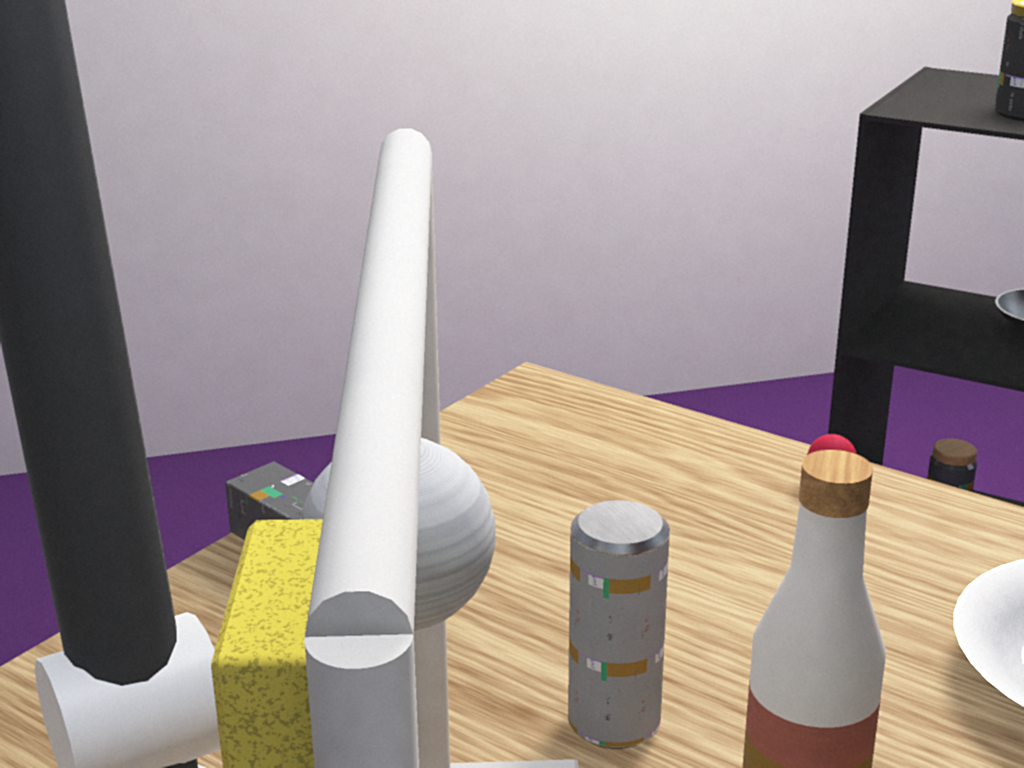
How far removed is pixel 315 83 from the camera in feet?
9.071

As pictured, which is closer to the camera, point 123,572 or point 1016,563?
point 123,572

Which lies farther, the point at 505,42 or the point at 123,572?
the point at 505,42

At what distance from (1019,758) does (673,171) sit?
2.340 metres

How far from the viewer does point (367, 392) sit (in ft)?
1.234

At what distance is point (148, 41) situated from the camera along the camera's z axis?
2.653 meters

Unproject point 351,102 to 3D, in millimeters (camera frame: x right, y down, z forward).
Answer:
(-313, -549, 2798)

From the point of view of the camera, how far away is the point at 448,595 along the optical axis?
46.9cm

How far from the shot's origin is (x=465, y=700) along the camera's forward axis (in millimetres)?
842

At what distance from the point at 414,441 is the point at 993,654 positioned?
1.981 feet

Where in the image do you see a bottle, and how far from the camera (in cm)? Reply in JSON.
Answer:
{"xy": [819, 633], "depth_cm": 62.8}

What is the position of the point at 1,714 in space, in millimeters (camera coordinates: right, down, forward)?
(-296, 192, 833)

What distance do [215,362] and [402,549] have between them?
8.856ft

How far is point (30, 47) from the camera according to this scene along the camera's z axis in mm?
571

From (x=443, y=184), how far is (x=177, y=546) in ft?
2.925

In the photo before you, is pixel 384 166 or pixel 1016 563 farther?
pixel 1016 563

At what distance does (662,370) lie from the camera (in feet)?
10.612

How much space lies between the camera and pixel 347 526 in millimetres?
315
